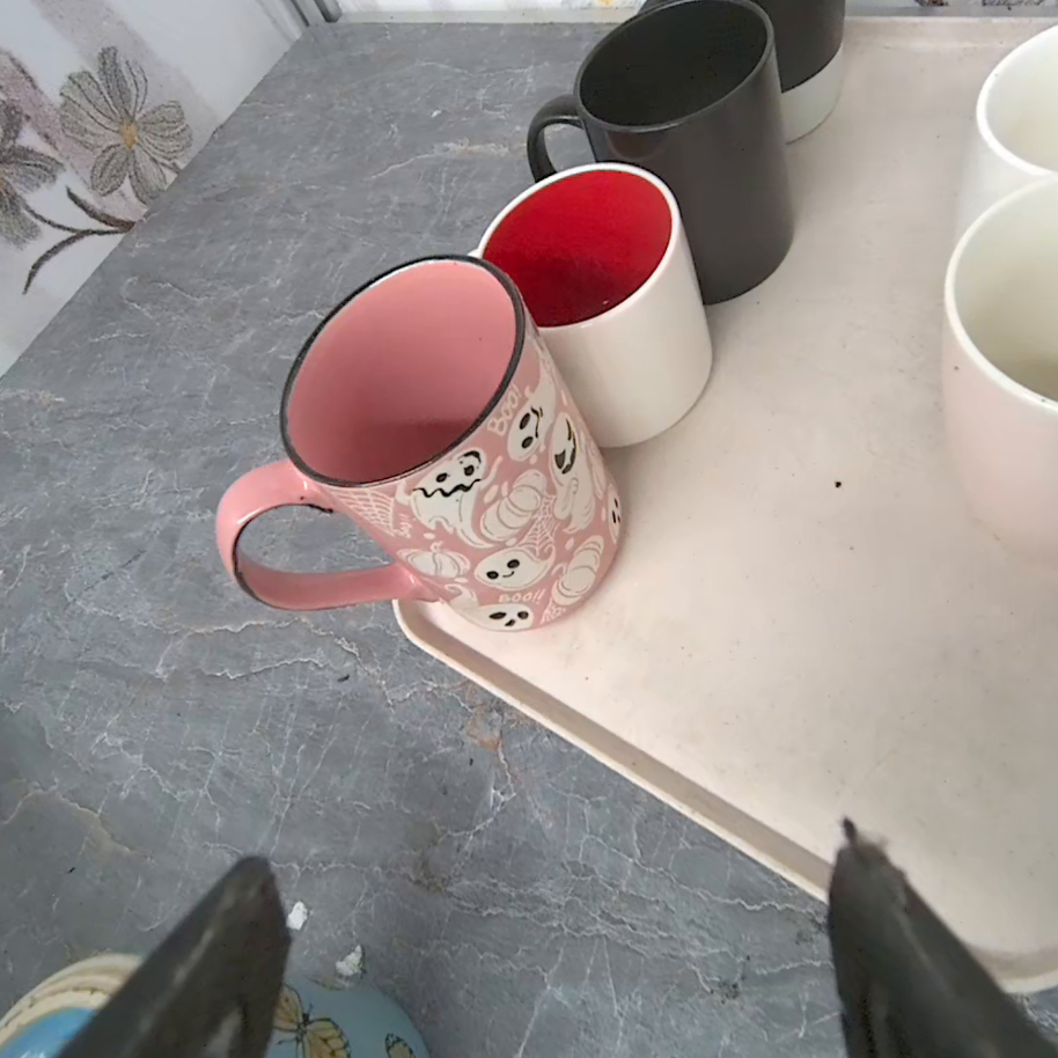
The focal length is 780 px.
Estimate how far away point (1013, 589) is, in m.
0.264
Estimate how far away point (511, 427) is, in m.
0.235
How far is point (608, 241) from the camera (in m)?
0.335
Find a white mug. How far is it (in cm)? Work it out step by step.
Location: (593, 247)
Edge pixels: (544, 178), (692, 405)
Size in the image = sqrt((692 - 544)**2 + (405 - 178)**2) = 271 px
Physical size ~ 10.9 cm
Depth = focal length * physical size / size in the image = 780 * 10.9 / 271 = 31.4 cm
